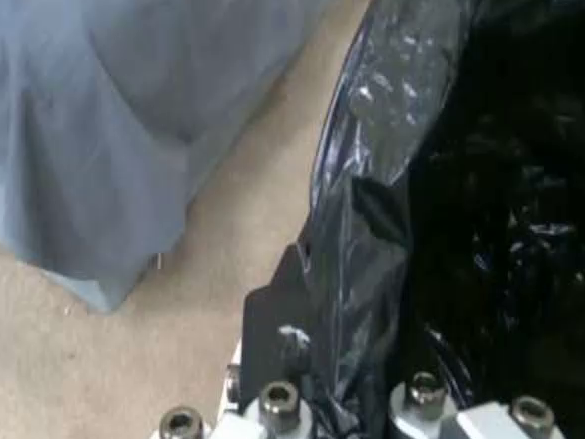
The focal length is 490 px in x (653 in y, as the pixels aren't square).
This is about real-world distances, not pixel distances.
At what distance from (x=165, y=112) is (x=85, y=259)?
0.409 ft

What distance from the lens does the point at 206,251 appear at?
0.626 meters

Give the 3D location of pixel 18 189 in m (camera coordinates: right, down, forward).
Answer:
(-0.216, -0.018, 0.374)

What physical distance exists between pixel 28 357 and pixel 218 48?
34.4 centimetres

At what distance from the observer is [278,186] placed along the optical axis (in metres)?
0.691

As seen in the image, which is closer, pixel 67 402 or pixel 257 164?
pixel 67 402

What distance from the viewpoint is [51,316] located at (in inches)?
22.70

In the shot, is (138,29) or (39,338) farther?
(39,338)

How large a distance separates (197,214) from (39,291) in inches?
8.44

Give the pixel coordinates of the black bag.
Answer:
(557,201)

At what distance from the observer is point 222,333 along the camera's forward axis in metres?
0.560

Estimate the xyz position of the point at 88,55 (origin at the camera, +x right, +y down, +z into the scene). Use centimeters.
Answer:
(-15.6, -9.4, 37.2)

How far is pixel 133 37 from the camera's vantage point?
0.406 m

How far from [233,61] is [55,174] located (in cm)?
23.3

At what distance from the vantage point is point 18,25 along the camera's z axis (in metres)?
0.363

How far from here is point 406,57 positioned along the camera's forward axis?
0.128 metres

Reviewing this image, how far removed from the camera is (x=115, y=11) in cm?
39.3

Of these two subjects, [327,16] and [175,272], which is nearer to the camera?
[175,272]
